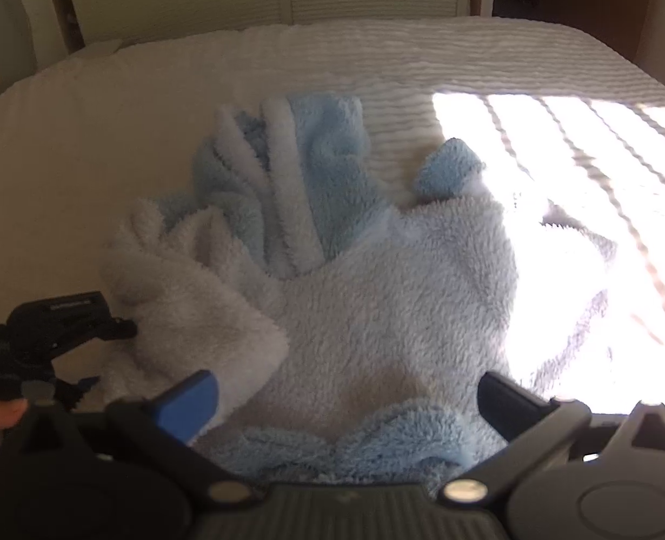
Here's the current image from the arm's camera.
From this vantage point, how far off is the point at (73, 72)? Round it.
84 centimeters
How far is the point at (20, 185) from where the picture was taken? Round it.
53 centimeters
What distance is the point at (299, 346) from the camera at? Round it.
39 centimeters
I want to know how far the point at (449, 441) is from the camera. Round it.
29 centimeters
